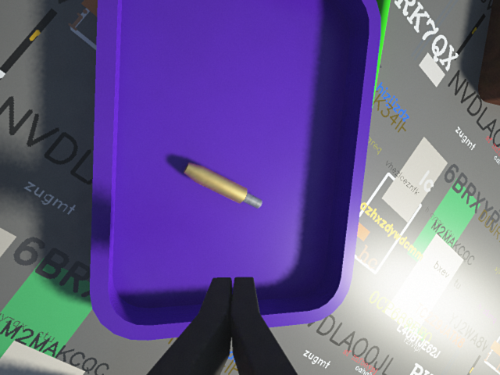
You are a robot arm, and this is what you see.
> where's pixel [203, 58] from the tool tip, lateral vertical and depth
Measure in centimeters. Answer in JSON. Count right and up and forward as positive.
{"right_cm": -1.8, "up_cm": 9.2, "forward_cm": 6.1}
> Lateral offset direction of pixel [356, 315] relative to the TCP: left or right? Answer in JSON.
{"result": "right"}
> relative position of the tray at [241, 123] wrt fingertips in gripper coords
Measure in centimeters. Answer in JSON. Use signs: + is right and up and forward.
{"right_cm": 0.1, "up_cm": 6.1, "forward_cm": 6.2}
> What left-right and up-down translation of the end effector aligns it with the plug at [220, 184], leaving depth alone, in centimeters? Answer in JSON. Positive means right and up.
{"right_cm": -0.9, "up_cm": 3.2}
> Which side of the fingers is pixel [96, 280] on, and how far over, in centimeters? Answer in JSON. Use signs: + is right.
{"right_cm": -6.1}
